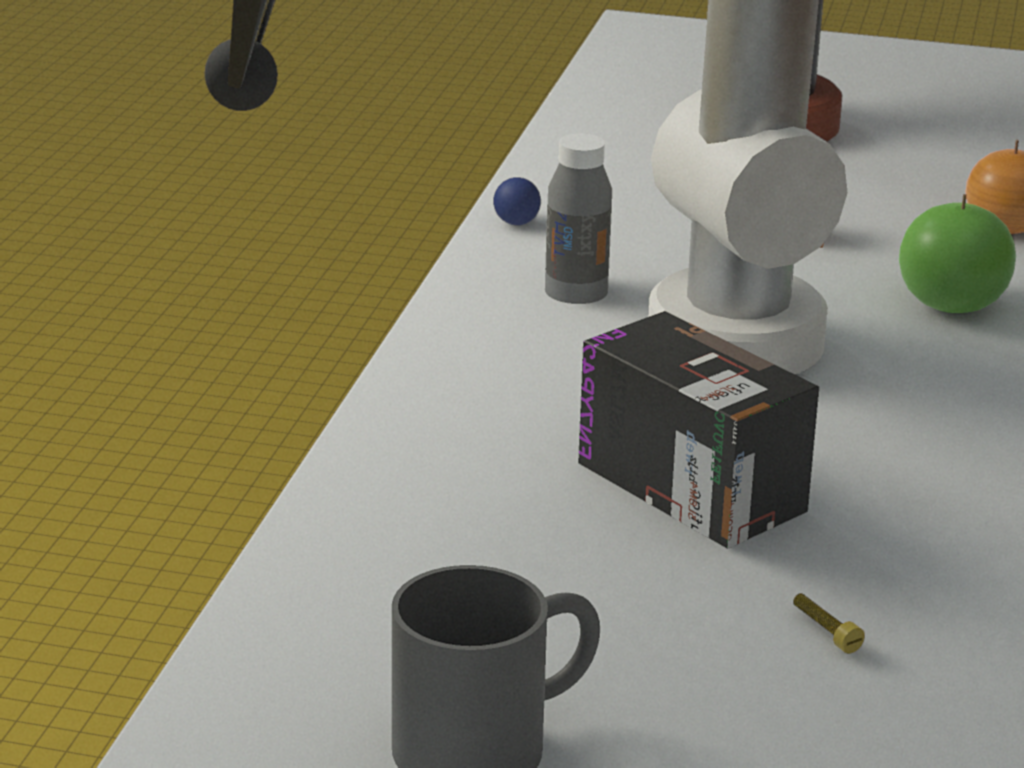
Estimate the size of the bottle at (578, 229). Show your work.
Real span ~ 11.3 cm
Opposite edges: (575, 303), (582, 134)
Span in pixels = sqrt((582 - 575)**2 + (303 - 134)**2) = 169 px
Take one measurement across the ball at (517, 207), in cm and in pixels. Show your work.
Real span ~ 3.3 cm
Opposite edges: (517, 177), (517, 224)
Span in pixels = 224 - 177 = 47 px
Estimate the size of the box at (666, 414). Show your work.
Real span ~ 14.4 cm
Opposite edges: (582, 373), (810, 485)
Span in pixels = sqrt((810 - 582)**2 + (485 - 373)**2) = 254 px
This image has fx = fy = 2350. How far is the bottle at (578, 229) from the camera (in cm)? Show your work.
Distance from the camera = focal length * real span / span in pixels = 2350 * 11.3 / 169 = 157.1 cm
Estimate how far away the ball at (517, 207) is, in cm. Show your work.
Distance from the camera = focal length * real span / span in pixels = 2350 * 3.3 / 47 = 165.0 cm
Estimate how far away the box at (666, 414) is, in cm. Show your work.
Distance from the camera = focal length * real span / span in pixels = 2350 * 14.4 / 254 = 133.2 cm
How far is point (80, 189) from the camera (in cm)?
351.2
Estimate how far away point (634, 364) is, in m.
1.310
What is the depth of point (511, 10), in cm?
430.5
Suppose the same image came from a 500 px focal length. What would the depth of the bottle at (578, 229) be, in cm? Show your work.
Distance from the camera = focal length * real span / span in pixels = 500 * 11.3 / 169 = 33.4 cm
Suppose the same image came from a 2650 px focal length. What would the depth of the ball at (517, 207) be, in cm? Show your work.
Distance from the camera = focal length * real span / span in pixels = 2650 * 3.3 / 47 = 186.1 cm
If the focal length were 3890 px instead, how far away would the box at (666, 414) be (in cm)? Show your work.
Distance from the camera = focal length * real span / span in pixels = 3890 * 14.4 / 254 = 220.5 cm
